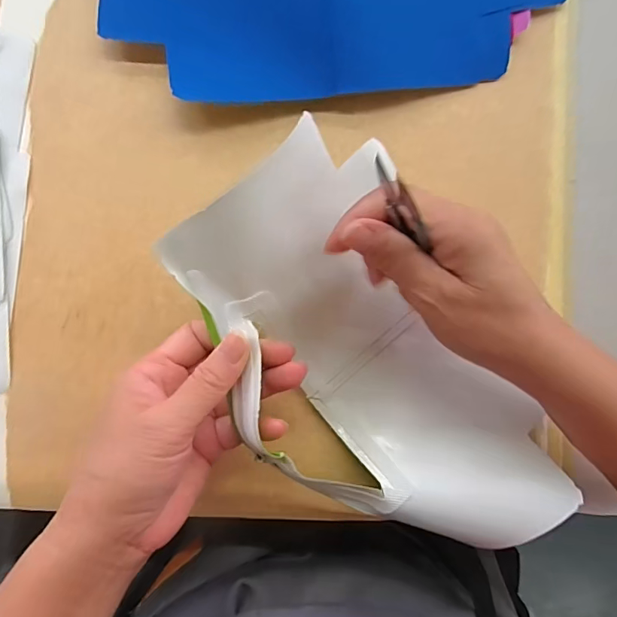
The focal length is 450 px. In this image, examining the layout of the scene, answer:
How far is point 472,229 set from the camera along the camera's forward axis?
0.21 meters

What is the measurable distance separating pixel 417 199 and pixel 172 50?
196 millimetres

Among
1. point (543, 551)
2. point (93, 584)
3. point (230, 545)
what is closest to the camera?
point (93, 584)

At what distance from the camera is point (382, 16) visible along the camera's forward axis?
0.31m

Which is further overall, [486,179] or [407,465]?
[486,179]

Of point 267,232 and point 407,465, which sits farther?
point 407,465

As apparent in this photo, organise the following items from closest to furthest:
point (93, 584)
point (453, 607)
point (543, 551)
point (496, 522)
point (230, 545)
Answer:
point (93, 584) → point (496, 522) → point (453, 607) → point (230, 545) → point (543, 551)

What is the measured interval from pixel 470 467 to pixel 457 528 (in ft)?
0.12

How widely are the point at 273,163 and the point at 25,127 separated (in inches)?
7.85

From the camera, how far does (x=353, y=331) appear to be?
0.30 m

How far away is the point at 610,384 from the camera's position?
0.774ft

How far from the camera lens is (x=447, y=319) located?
0.23 m

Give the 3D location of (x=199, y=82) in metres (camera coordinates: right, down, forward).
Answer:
(-0.072, -0.149, 0.298)

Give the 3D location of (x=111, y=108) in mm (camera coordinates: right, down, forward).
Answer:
(-134, -136, 308)

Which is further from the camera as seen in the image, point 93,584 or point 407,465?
point 407,465

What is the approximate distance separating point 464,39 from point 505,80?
41 mm

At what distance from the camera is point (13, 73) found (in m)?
0.30

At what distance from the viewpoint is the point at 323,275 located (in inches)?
10.98

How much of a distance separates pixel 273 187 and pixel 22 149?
0.20m

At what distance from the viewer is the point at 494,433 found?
0.28 m

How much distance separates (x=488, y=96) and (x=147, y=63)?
0.24 metres

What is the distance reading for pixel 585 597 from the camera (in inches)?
42.11

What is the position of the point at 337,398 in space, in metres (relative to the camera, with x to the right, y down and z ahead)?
(0.019, 0.059, 0.299)
